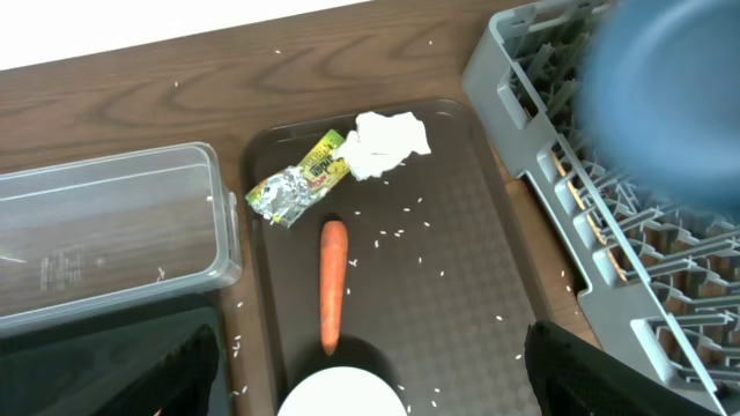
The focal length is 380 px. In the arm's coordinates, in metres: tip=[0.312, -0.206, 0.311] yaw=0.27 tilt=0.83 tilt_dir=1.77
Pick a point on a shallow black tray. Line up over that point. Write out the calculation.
Shallow black tray: pixel (424, 334)
Where the gripper would land: (345, 349)
Offset right in the picture ≈ 0.083 m
Offset up in the picture ≈ 0.015 m
Picture right, in the arm's axes = (cos(yaw), sin(yaw)) = (cos(0.27), sin(0.27)) = (0.964, 0.267)
Picture up, in the arm's axes = (-sin(yaw), cos(yaw)) = (-0.267, 0.964)
Move = offset right · picture right + offset up · picture up = 0.083 · (0.964, 0.267) + 0.015 · (-0.267, 0.964) = (0.076, 0.037) m
Goal = tip + move = (0.312, -0.206) + (0.076, 0.037) = (0.388, -0.169) m
Distance to move = √(0.076² + 0.037²) = 0.085 m
Lined up already (within 0.02 m)? 0.085 ≥ 0.02, so no
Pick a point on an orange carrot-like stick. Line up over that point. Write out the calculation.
Orange carrot-like stick: pixel (335, 242)
Where the gripper would land: (345, 349)
Offset right in the picture ≈ -0.015 m
Offset up in the picture ≈ 0.106 m
Picture right, in the arm's axes = (cos(yaw), sin(yaw)) = (cos(0.27), sin(0.27)) = (0.964, 0.267)
Picture up, in the arm's axes = (-sin(yaw), cos(yaw)) = (-0.267, 0.964)
Move = offset right · picture right + offset up · picture up = -0.015 · (0.964, 0.267) + 0.106 · (-0.267, 0.964) = (-0.043, 0.098) m
Goal = tip + move = (0.312, -0.206) + (-0.043, 0.098) = (0.269, -0.108) m
Distance to move = √((-0.043)² + 0.098²) = 0.107 m
Lined up already (within 0.02 m)? 0.107 ≥ 0.02, so no
